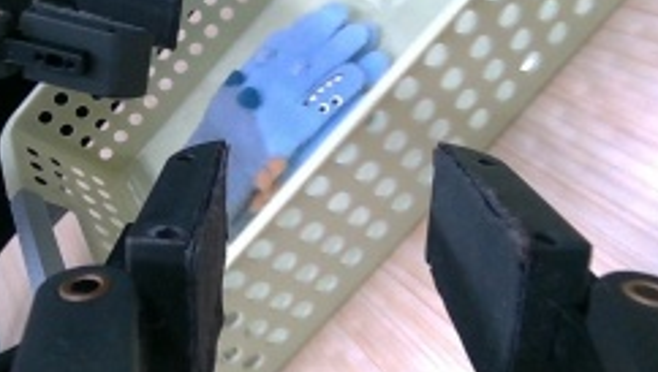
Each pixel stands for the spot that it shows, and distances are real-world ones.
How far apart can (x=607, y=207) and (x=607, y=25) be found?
0.08 metres

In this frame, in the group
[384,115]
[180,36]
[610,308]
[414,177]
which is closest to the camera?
[610,308]

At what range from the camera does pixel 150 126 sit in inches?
14.89

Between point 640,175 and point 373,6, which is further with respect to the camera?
point 373,6

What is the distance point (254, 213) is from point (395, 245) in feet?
0.25

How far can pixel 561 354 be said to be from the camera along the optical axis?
0.08 meters

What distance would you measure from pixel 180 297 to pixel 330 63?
0.24 m

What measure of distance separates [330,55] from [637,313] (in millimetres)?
252

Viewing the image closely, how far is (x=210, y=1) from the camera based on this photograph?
0.36 m

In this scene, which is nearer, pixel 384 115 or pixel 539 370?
pixel 539 370

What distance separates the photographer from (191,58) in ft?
1.21

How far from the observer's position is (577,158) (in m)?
0.24

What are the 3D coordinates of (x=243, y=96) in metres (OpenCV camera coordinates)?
(-0.045, -0.047, 0.307)

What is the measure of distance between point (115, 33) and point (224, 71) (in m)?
0.21

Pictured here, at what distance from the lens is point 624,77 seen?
239 millimetres

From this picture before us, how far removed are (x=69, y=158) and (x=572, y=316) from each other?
341mm

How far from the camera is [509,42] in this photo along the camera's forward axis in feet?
0.72

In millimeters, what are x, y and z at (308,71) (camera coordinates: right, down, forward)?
(-11, -59, 302)

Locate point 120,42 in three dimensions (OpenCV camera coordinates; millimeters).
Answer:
(-63, -44, 172)

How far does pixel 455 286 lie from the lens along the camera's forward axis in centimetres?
9.6

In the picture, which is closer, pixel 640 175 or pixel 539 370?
pixel 539 370

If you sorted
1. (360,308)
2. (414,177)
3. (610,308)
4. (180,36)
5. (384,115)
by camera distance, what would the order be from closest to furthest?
(610,308), (384,115), (414,177), (360,308), (180,36)

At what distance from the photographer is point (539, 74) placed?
24.5cm
